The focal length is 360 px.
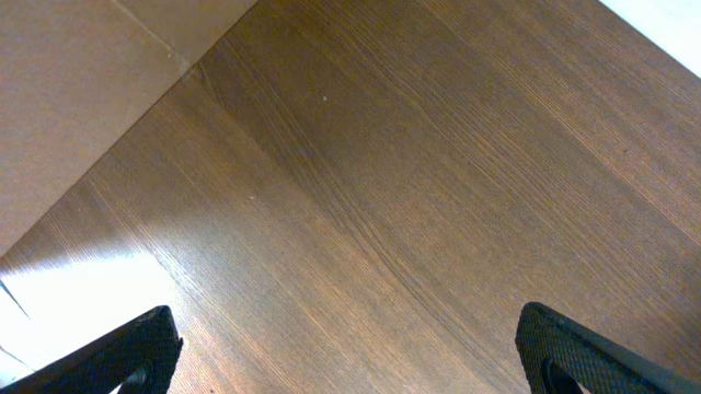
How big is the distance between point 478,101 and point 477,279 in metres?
0.217

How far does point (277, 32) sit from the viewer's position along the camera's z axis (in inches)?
18.70

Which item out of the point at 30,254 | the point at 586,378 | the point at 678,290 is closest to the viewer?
the point at 586,378

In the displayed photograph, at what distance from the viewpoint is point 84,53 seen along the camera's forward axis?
36.6 cm

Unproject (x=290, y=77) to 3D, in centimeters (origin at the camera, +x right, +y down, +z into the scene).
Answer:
(-8.0, -15.9, 46.6)

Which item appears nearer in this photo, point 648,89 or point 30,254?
point 648,89

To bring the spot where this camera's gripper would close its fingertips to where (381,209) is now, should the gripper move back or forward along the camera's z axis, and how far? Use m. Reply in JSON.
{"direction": "forward", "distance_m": 0.341}

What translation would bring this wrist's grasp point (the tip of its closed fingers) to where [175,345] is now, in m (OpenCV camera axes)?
(-0.047, 0.007, 0.001)

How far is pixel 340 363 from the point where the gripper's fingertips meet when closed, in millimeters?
366

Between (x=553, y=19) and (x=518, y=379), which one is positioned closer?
(x=518, y=379)

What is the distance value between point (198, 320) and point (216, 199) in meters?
0.153

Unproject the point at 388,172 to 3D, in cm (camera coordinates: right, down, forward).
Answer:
(4.5, -3.1, 44.0)

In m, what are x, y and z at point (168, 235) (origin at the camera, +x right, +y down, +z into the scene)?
(-0.239, 0.050, 0.461)

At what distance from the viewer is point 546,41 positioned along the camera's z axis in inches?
17.23

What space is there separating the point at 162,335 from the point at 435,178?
381 mm

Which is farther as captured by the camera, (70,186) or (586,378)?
(70,186)

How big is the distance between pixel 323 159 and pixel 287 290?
16.9 centimetres

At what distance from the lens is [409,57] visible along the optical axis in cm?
45.3

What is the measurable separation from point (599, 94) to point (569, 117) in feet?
0.152

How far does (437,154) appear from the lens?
43.6cm

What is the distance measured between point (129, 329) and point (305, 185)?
375mm

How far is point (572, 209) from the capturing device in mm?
413

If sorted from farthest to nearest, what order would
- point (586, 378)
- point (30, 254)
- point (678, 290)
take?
point (30, 254)
point (678, 290)
point (586, 378)

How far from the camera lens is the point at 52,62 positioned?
1.149 feet

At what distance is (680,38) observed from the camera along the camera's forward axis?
39.8 cm

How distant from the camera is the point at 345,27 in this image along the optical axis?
46.6cm

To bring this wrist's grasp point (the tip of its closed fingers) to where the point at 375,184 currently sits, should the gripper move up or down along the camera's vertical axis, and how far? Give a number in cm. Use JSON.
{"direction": "up", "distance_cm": 5.0}
